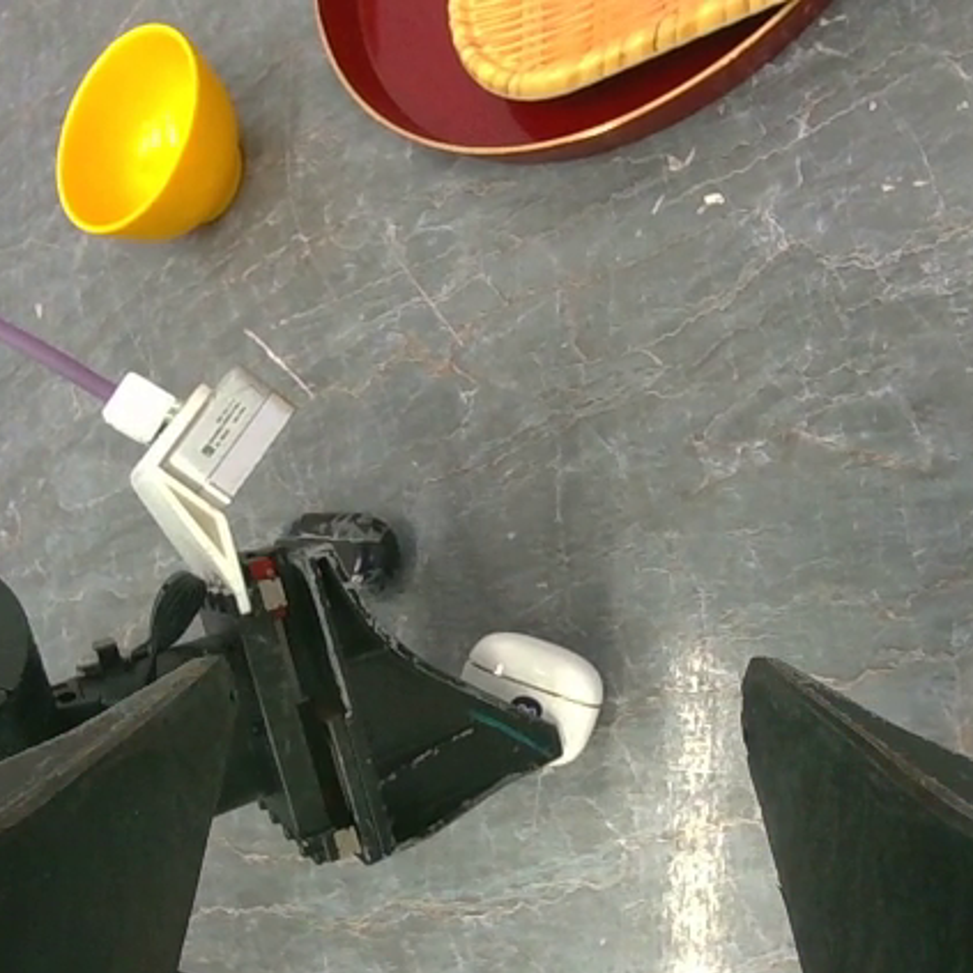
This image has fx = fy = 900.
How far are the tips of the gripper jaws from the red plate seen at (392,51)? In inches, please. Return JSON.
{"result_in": 15.8}
